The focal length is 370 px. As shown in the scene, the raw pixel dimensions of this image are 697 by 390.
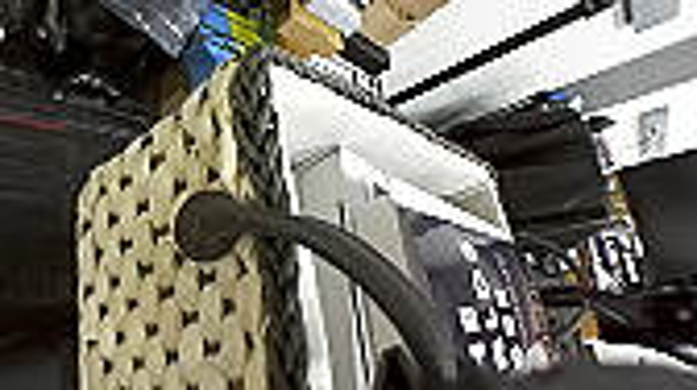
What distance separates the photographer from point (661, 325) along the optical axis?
36.8cm

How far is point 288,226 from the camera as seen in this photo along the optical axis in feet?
0.365

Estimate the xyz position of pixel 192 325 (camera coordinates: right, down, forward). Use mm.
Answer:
(-58, 46, 143)

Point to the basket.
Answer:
[155, 280]

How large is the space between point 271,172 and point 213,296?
5.2 cm

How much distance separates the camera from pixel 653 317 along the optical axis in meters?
0.374

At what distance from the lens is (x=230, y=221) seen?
0.397ft

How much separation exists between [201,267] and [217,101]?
0.222 feet

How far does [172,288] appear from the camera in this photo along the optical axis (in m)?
0.154

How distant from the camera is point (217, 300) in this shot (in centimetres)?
13.6

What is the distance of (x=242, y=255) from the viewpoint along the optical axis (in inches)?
5.17

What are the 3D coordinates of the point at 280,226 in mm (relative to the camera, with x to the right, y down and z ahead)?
(-19, 6, 112)

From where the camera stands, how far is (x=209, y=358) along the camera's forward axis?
0.137 meters

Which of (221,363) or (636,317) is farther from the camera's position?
(636,317)

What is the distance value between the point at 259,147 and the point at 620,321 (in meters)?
0.423

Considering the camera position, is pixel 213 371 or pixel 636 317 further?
pixel 636 317

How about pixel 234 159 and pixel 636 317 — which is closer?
pixel 234 159
